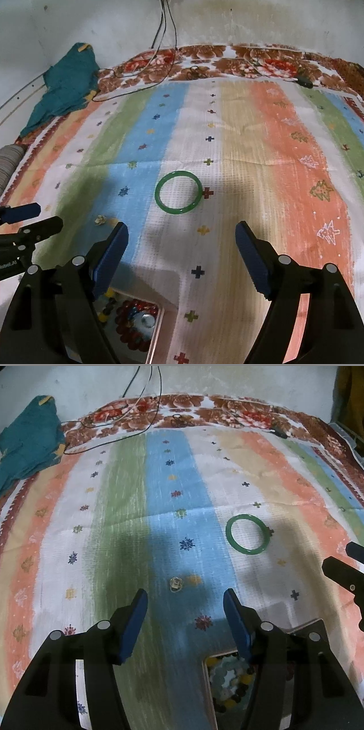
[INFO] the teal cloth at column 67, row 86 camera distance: 64 centimeters
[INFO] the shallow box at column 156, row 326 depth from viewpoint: 11 centimeters
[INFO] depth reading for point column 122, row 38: 67 centimeters
